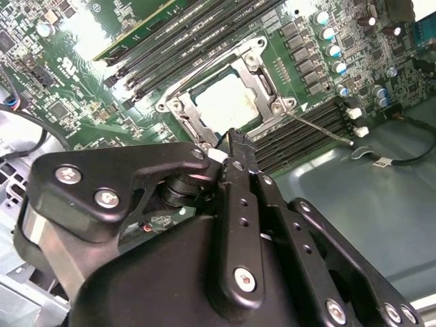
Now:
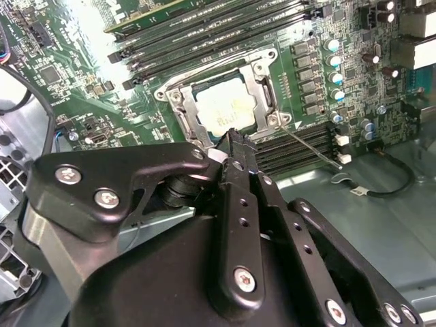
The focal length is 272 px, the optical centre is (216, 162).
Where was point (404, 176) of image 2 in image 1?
[429, 138]
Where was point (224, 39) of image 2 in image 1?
[210, 39]
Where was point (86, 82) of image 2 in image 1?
[92, 109]
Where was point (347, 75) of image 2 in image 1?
[345, 45]
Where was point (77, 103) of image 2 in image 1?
[88, 131]
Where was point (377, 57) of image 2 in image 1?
[373, 19]
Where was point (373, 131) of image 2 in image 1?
[387, 96]
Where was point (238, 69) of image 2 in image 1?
[230, 65]
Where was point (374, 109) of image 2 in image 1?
[383, 73]
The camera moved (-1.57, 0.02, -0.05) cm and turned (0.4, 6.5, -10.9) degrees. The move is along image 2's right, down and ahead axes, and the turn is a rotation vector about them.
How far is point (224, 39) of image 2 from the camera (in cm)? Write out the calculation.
In image 1: (210, 39)
Lens distortion: small
With the camera's turn undone = (210, 39) rotated by (-0.4, -6.5, 10.9) degrees = (203, 39)
Disparity in x = 203 − 224 = -21 px
Pixels from centre = 203 − 216 = -13 px
Depth = (focal length × move right − pixels from centre × move ahead) / disparity = (272 × (-1.57) − (-13) × (-0.05)) / (-21) = (-427.04 − 0.65) / (-21) = -427.69 / (-21) = 20.4 cm
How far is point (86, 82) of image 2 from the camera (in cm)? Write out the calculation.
In image 1: (92, 109)
Lens distortion: small
With the camera's turn undone = (92, 109) rotated by (-0.4, -6.5, 10.9) degrees = (66, 81)
Disparity in x = 66 − 86 = -20 px
Pixels from centre = 66 − 216 = -150 px
Depth = (focal length × move right − pixels from centre × move ahead) / disparity = (272 × (-1.57) − (-150) × (-0.05)) / (-20) = (-427.04 − 7.5) / (-20) = -434.54 / (-20) = 21.7 cm
